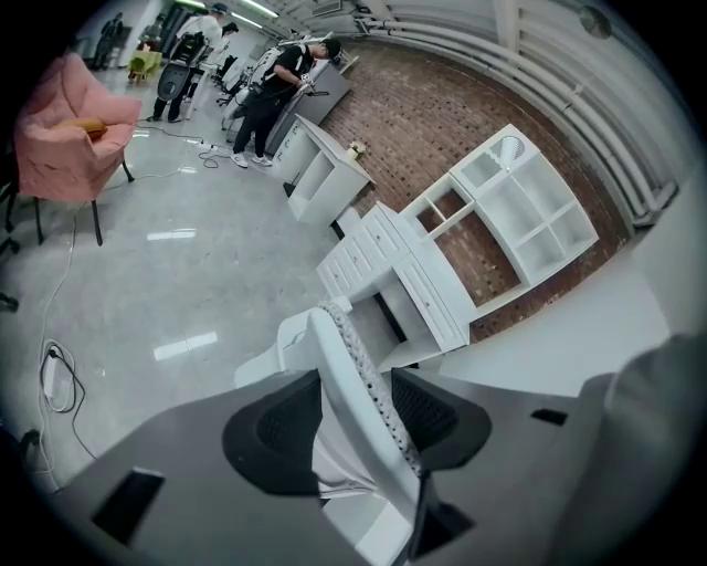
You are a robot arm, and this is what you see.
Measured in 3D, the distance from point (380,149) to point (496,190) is 1.24 m.
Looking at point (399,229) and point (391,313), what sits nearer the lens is point (399,229).
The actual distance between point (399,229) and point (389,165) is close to 1.05 m.
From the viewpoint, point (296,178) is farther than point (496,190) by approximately 0.96 m.
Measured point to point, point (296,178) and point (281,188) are 0.34 m apart.
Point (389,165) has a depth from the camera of 1.48 m.
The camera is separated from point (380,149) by 1.50 m.
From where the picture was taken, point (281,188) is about 1.67 m away.
